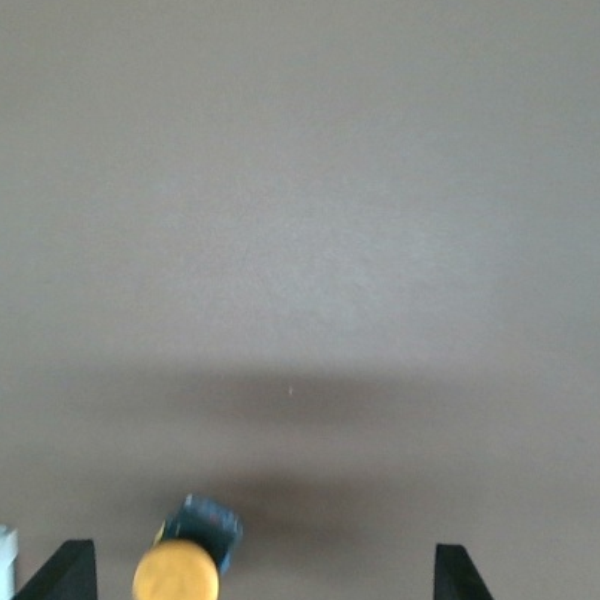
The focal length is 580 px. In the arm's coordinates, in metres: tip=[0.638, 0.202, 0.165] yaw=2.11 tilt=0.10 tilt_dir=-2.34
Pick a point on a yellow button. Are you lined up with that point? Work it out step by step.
Yellow button: at (174, 578)
Spot straight below the gripper: (295, 448)
Gap right in the picture ~ -0.052 m
Gap up in the picture ~ -0.044 m
Picture right, in the arm's axes = (cos(yaw), sin(yaw)) = (cos(2.11), sin(2.11)) = (-0.513, 0.858)
Picture up, in the arm's axes = (-sin(yaw), cos(yaw)) = (-0.858, -0.513)
Move = gap right * picture right + gap up * picture up = -0.052 * (-0.513, 0.858) + (-0.044) * (-0.858, -0.513) = (0.064, -0.022) m
Target = tip + move = (0.638, 0.202) + (0.064, -0.022) = (0.702, 0.180) m
Distance to move = sqrt(0.064**2 + (-0.022)**2) = 0.068 m
Lined up (within 0.02 m)? 0.068 >= 0.02, so no
